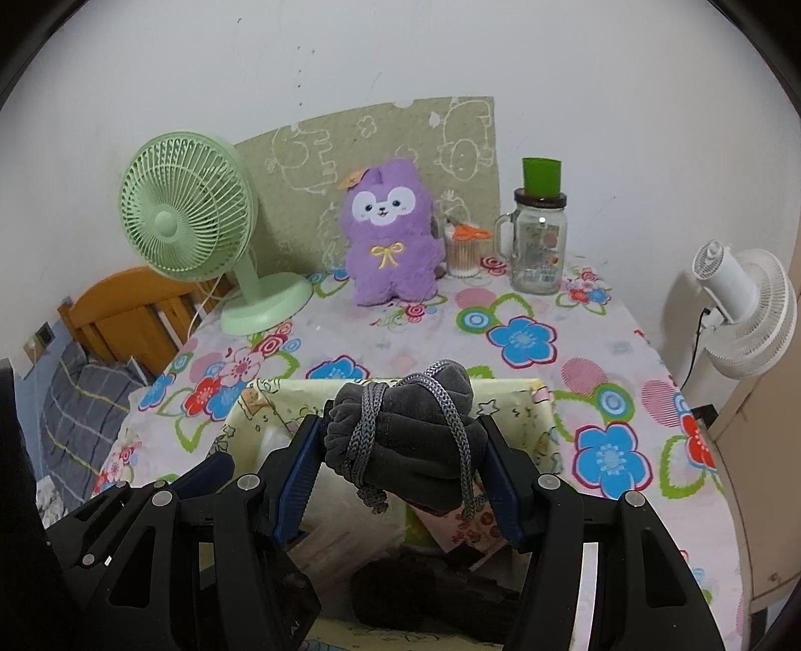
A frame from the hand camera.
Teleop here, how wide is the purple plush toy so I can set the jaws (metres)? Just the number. 0.118
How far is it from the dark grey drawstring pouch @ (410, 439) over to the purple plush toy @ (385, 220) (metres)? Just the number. 0.356
